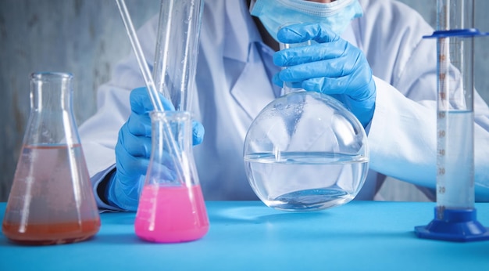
Question: The erlenmeyer flask at (172, 185) — how long is it? Tell me briefly.
Answer: Measured along its longest side, the erlenmeyer flask at (172, 185) is about 12.2 centimetres.

Question: Checking: how far is the erlenmeyer flask at (172, 185) from my camera right now? Tell me briefly.
Answer: From where the picture was taken, the erlenmeyer flask at (172, 185) is about 77.4 centimetres away.

Question: Let me know the depth of the round bottom flask at (306, 153). Tell me briefly.
Answer: The round bottom flask at (306, 153) sits 90.6 centimetres from the camera.

Question: Teleop here, how wide is the round bottom flask at (306, 153) so I can set the jaws? Tell me briefly.
Answer: The round bottom flask at (306, 153) has a width of 13.5 centimetres.

Question: For my lab report, what is the width of the blue latex glove at (137, 150)? Tell me briefly.
Answer: To grasp the blue latex glove at (137, 150), the gripper must open about 9.4 centimetres.

